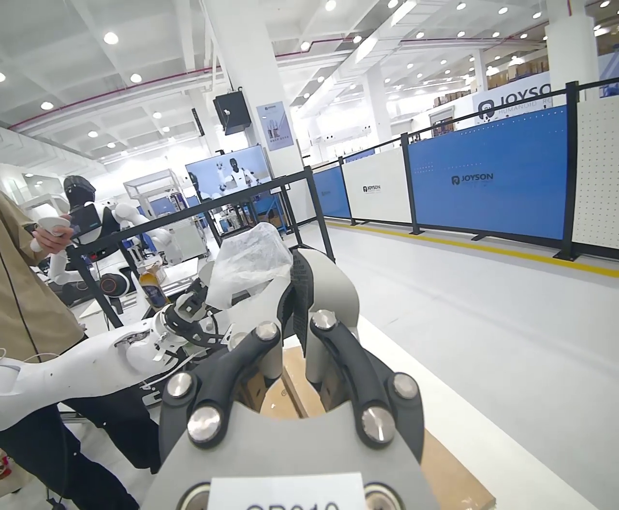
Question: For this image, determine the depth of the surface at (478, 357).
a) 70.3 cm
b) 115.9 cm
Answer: b) 115.9 cm

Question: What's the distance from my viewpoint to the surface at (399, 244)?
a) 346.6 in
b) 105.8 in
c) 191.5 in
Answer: b) 105.8 in

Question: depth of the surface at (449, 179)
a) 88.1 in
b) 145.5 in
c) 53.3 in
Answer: a) 88.1 in

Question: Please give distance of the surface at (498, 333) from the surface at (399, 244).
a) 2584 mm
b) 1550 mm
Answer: b) 1550 mm

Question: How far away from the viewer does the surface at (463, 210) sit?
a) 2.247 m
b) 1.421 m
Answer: a) 2.247 m

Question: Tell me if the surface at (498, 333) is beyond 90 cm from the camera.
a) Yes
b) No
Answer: a) Yes

